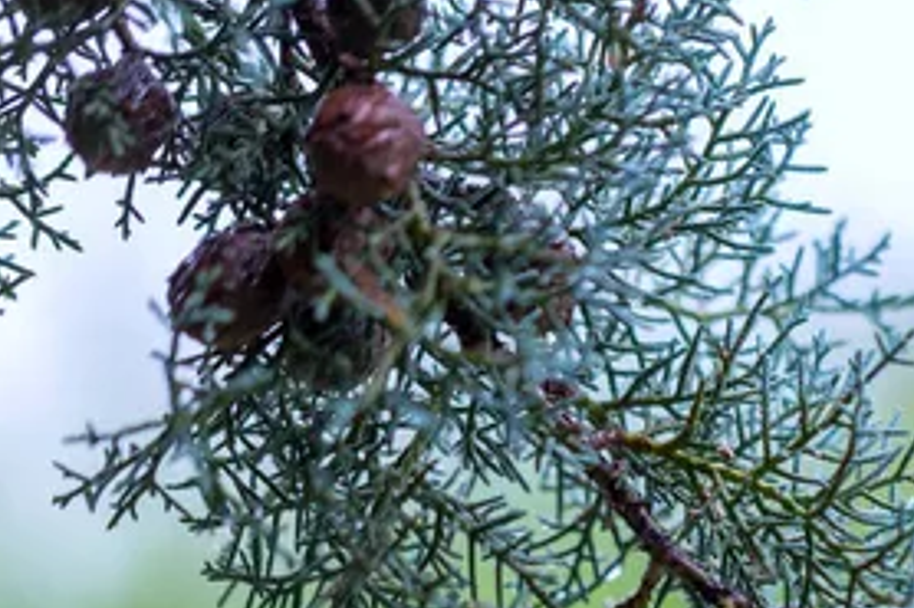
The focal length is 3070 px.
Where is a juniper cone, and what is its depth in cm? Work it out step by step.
Pixel: (363, 146)
Endpoints: (340, 198), (389, 93)
Size in the image = sqrt((389 - 340)**2 + (198 - 93)**2) = 116 px
Actual size ~ 2.1 cm
Depth = focal length * actual size / size in the image = 3070 * 2.1 / 116 = 55.6 cm
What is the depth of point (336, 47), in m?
0.589
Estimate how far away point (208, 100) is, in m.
0.601
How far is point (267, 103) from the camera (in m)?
0.596
